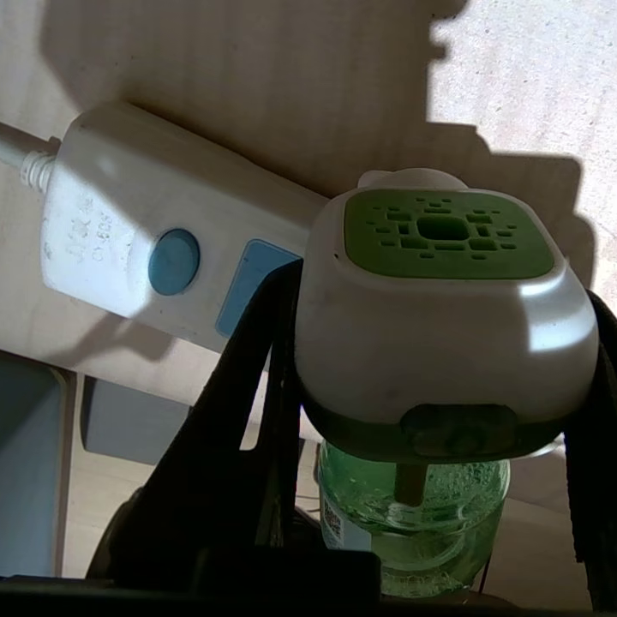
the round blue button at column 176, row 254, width 15 millimeters
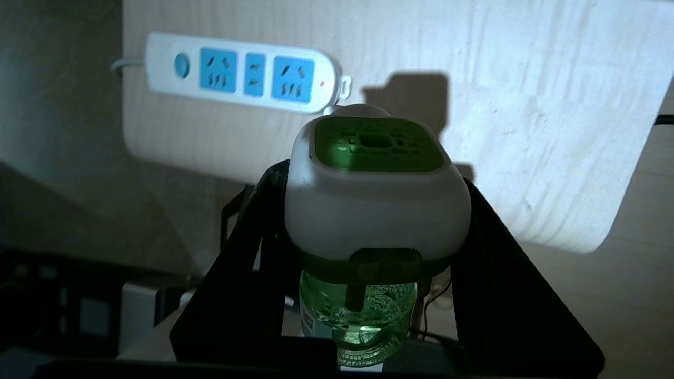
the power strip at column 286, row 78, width 55 millimeters
